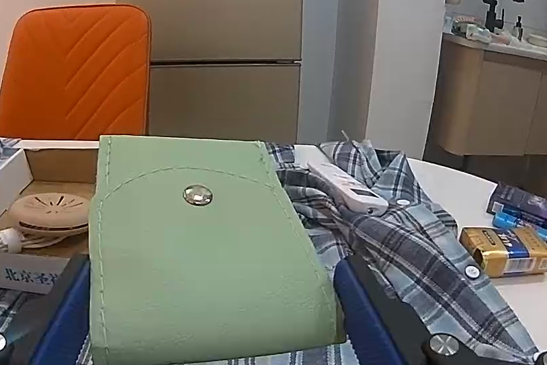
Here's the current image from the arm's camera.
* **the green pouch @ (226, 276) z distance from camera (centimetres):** 11.6
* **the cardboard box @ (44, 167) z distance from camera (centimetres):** 43.5
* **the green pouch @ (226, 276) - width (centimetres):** 6.9
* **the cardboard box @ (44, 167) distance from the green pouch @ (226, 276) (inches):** 14.8
